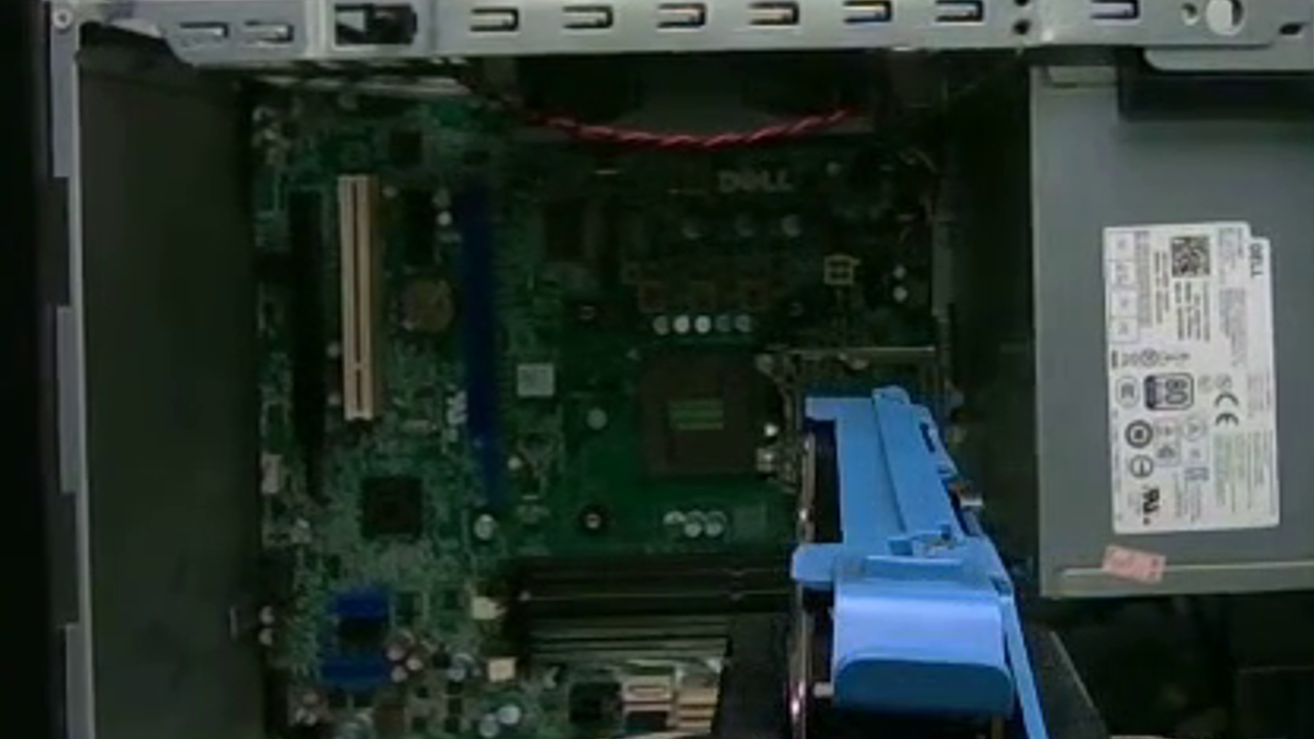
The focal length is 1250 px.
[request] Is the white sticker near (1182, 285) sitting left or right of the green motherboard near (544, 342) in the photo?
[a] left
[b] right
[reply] b
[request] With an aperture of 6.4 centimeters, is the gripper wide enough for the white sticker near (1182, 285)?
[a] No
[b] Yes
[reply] b
